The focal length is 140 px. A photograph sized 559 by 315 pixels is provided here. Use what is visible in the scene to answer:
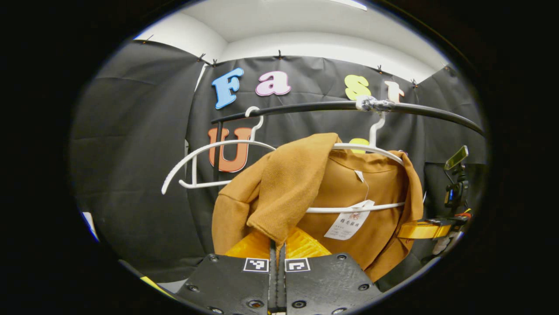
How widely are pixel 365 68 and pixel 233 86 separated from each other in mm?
901

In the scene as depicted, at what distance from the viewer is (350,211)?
6.30 inches

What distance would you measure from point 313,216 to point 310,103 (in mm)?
196

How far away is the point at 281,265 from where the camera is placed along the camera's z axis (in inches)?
2.48

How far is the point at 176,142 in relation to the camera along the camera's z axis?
2.261 ft

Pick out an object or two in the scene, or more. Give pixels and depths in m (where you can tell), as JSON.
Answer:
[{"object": "brown garment", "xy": [349, 183], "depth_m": 0.167}, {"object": "black rail", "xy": [305, 106], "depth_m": 0.224}, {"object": "paper tag", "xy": [348, 221], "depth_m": 0.159}, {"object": "stand", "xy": [326, 106], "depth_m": 0.205}, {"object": "bare white hanger", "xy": [209, 162]}]

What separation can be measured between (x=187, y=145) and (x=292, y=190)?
95.1cm

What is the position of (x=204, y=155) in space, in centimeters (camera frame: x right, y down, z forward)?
(-49.8, -3.8, 80.1)

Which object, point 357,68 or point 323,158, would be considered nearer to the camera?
point 323,158

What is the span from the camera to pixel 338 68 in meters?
0.668

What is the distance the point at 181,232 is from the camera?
2.113 ft

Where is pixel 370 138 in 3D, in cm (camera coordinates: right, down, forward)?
(12.4, -3.4, 17.0)

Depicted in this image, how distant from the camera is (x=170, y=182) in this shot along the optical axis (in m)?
0.651

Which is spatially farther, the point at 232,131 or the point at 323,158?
the point at 232,131

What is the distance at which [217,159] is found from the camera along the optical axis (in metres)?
0.398

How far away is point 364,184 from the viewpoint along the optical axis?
16.8cm

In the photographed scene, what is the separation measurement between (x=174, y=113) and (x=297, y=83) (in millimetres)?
783
